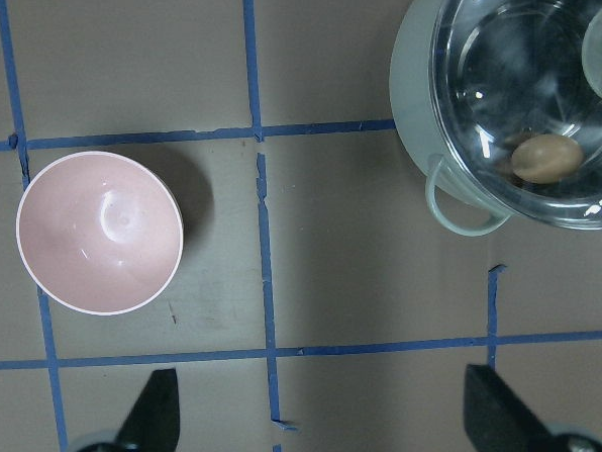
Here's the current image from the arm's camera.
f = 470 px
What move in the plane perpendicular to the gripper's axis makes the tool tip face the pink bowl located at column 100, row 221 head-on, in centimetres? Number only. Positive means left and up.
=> (20, 1)
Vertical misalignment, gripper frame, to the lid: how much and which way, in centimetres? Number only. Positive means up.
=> 12
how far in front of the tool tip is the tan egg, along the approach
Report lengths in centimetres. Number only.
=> 21
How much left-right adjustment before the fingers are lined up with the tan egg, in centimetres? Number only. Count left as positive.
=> -19
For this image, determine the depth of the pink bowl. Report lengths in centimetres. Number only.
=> 47
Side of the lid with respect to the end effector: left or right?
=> right
